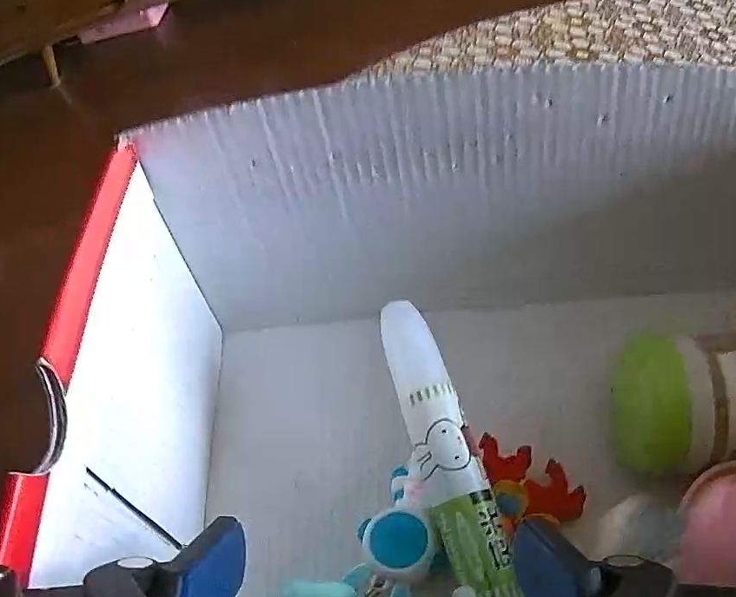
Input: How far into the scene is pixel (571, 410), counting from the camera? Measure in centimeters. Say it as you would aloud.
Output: twenty-three centimetres
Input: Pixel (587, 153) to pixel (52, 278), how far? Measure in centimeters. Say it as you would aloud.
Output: one hundred twelve centimetres
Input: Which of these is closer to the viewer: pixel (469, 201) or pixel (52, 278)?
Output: pixel (469, 201)
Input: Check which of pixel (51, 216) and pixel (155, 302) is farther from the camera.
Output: pixel (51, 216)
